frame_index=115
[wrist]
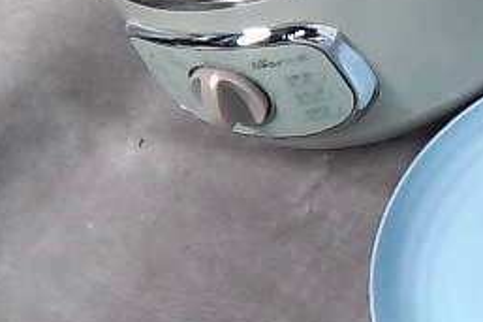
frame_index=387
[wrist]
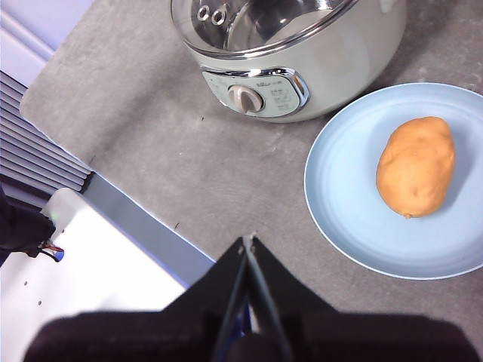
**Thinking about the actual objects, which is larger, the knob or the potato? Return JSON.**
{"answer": "potato"}

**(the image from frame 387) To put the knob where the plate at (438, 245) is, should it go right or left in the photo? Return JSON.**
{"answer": "right"}

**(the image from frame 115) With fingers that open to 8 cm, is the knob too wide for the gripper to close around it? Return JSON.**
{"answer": false}

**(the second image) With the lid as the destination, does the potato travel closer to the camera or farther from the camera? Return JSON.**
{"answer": "farther"}

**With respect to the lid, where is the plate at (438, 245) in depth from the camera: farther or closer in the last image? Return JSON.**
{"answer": "closer"}

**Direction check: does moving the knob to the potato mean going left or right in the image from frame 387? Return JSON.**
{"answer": "right"}

